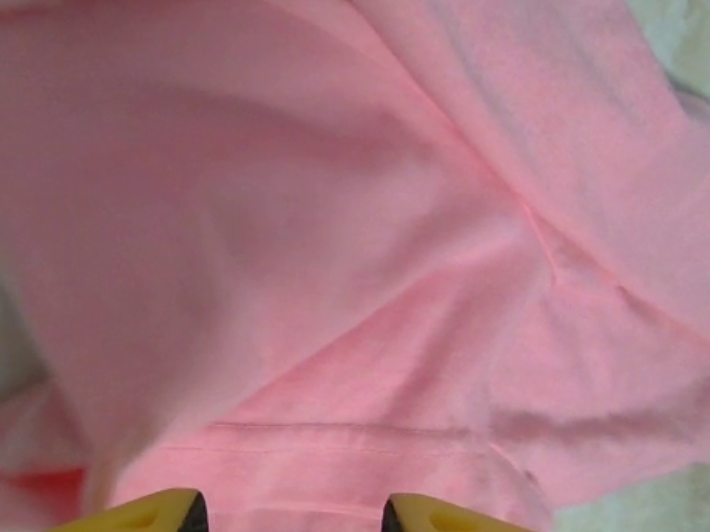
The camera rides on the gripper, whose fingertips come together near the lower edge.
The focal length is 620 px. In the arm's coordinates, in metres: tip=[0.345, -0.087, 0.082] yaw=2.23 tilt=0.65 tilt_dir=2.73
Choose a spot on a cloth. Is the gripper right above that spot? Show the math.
Cloth: at (354, 213)
Where the gripper would land: (171, 423)
Error right in the picture ≈ 0.055 m
Error up in the picture ≈ 0.045 m
Picture right, in the arm's axes = (cos(yaw), sin(yaw)) = (cos(2.23), sin(2.23)) = (-0.612, 0.790)
Picture up, in the arm's axes = (-sin(yaw), cos(yaw)) = (-0.790, -0.612)
Move = error right × picture right + error up × picture up = 0.055 × (-0.612, 0.790) + 0.045 × (-0.790, -0.612) = (-0.069, 0.016) m
Target = tip + move = (0.345, -0.087) + (-0.069, 0.016) = (0.276, -0.071) m
Distance to move = √((-0.069)² + 0.016²) = 0.071 m
Lined up (within 0.02 m)? 0.071 ≥ 0.02, so no
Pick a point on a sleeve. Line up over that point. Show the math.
Sleeve: at (506, 16)
Where the gripper would land: (171, 423)
Error right in the picture ≈ 0.101 m
Error up in the picture ≈ 0.100 m
Picture right, in the arm's axes = (cos(yaw), sin(yaw)) = (cos(2.23), sin(2.23)) = (-0.612, 0.790)
Picture up, in the arm's axes = (-sin(yaw), cos(yaw)) = (-0.790, -0.612)
Move = error right × picture right + error up × picture up = 0.101 × (-0.612, 0.790) + 0.100 × (-0.790, -0.612) = (-0.141, 0.019) m
Target = tip + move = (0.345, -0.087) + (-0.141, 0.019) = (0.204, -0.068) m
Distance to move = √((-0.141)² + 0.019²) = 0.142 m
Already lined up (within 0.02 m)? 0.142 ≥ 0.02, so no
